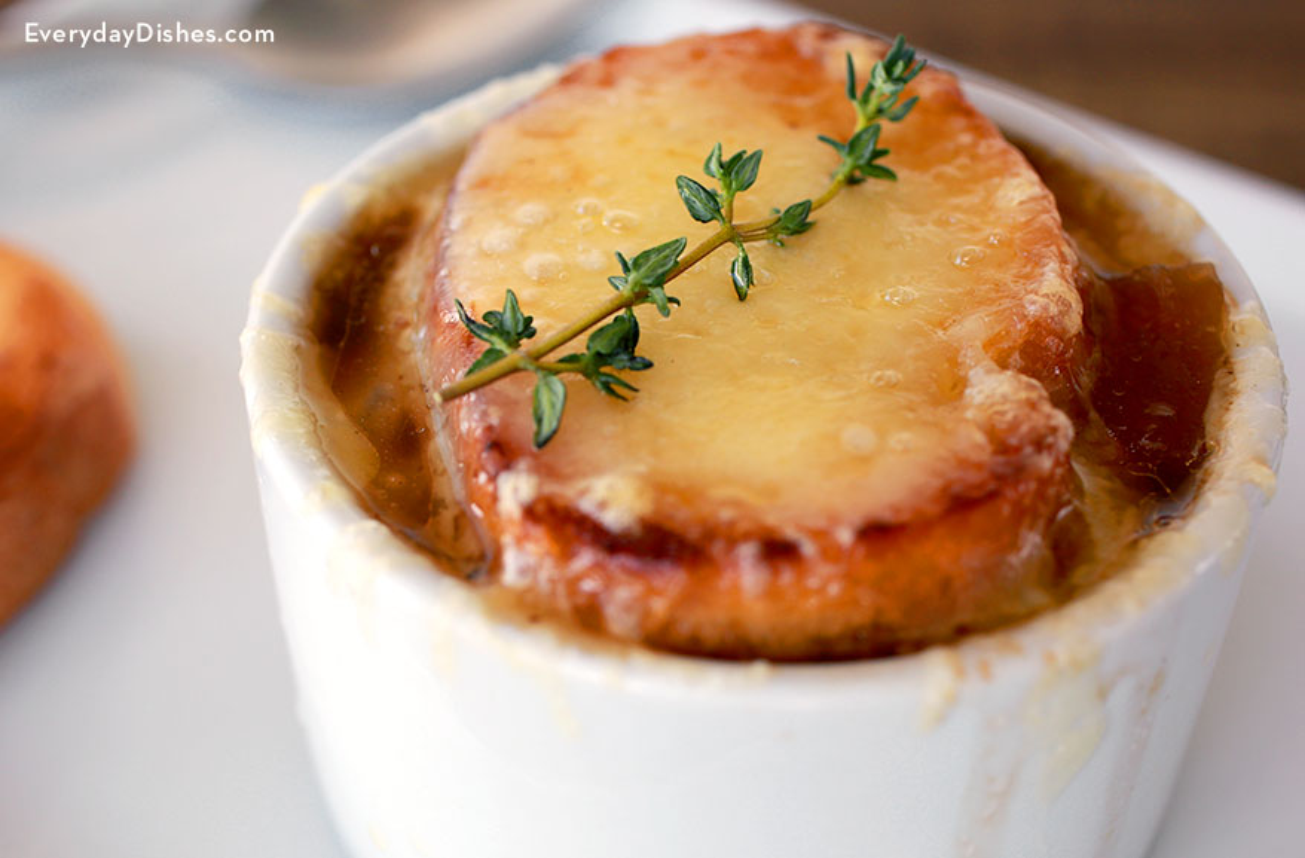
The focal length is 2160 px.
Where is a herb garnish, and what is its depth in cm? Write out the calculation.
Pixel: (674, 259)
Opposite edges: (442, 397), (923, 67)
Apparent span = √((923 - 442)² + (397 - 67)²) = 583 px
Real span ≈ 5.3 cm
Distance = focal length · real span / apparent span = 2160 · 5.3 / 583 = 19.6 cm
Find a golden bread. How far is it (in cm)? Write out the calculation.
Pixel: (776, 390)
Opposite edges: (477, 140), (1053, 577)
Apparent span = √((1053 - 477)² + (577 - 140)²) = 723 px
Real span ≈ 6.6 cm
Distance = focal length · real span / apparent span = 2160 · 6.6 / 723 = 19.7 cm
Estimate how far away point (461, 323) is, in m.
0.203
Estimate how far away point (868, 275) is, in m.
0.208
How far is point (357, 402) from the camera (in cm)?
21.4
